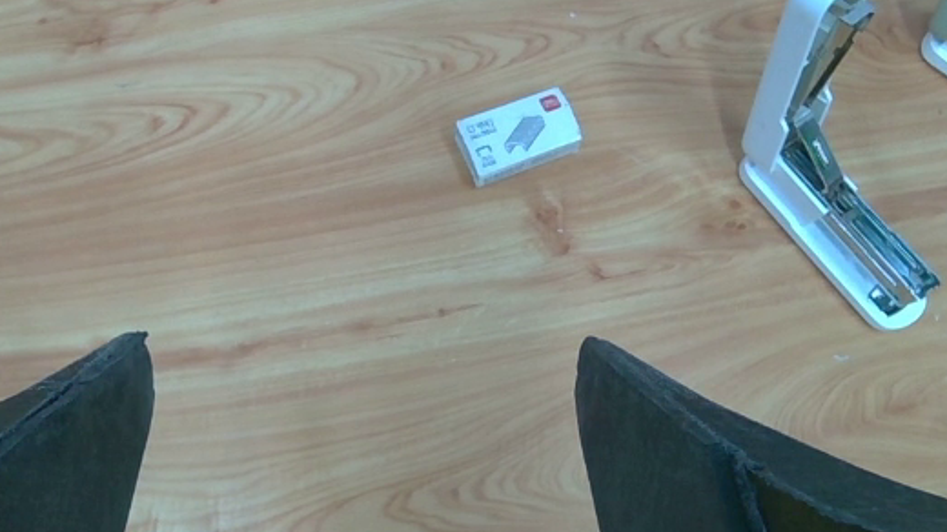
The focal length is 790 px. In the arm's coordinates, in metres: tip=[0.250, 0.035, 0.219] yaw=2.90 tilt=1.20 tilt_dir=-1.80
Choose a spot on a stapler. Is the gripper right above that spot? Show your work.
Stapler: at (796, 181)
Going straight down, the gripper lands at: (380, 446)
Error right in the picture ≈ 0.191 m
Error up in the picture ≈ 0.117 m
Picture right, in the arm's axes = (cos(yaw), sin(yaw)) = (cos(2.90), sin(2.90)) = (-0.971, 0.239)
Picture up, in the arm's axes = (-sin(yaw), cos(yaw)) = (-0.239, -0.971)
Move = error right × picture right + error up × picture up = 0.191 × (-0.971, 0.239) + 0.117 × (-0.239, -0.971) = (-0.213, -0.068) m
Goal = tip + move = (0.250, 0.035) + (-0.213, -0.068) = (0.037, -0.033) m
Distance to move = √((-0.213)² + (-0.068)²) = 0.224 m
Lined up (within 0.02 m)? 0.224 ≥ 0.02, so no
